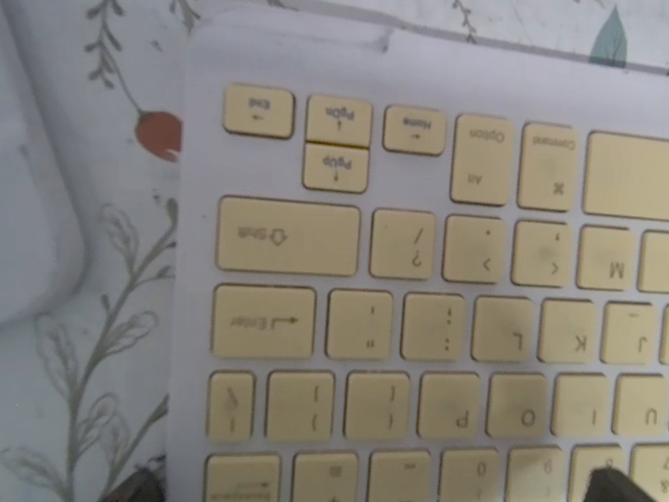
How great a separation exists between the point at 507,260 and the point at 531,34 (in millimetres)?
49

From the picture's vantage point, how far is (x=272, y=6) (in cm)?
9.3

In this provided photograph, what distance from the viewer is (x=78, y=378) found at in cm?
9.6

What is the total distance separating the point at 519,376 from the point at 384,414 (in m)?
0.031

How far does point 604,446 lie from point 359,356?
2.46 inches

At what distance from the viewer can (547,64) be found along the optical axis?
9.5 centimetres

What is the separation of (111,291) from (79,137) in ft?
0.093

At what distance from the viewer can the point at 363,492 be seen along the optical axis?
0.308 ft

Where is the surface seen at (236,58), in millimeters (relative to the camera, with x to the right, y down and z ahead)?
(-18, -35, 90)

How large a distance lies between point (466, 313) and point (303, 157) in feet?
0.150

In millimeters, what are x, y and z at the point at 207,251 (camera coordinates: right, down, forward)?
(-23, 0, 89)

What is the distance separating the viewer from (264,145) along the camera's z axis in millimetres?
89

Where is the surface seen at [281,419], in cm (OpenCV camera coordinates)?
(-1.0, 3.1, 9.2)

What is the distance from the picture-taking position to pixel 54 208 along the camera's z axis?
0.307ft

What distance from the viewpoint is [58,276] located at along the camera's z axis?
95 mm

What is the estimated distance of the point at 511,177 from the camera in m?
0.093

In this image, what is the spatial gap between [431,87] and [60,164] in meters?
0.075

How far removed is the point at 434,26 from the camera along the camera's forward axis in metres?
0.095
